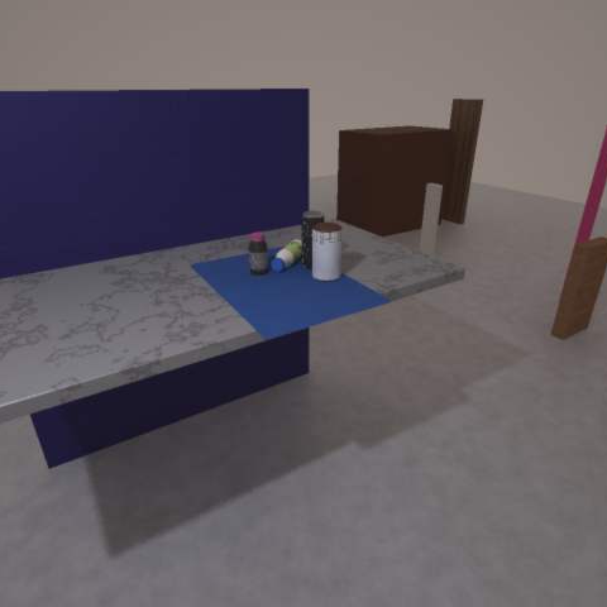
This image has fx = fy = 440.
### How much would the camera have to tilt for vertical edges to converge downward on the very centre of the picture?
64 degrees

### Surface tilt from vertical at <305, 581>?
90 degrees

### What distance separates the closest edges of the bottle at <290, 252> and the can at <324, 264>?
6.4 cm

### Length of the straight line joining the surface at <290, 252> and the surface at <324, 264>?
12.6 cm

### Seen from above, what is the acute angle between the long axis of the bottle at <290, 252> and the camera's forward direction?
21 degrees

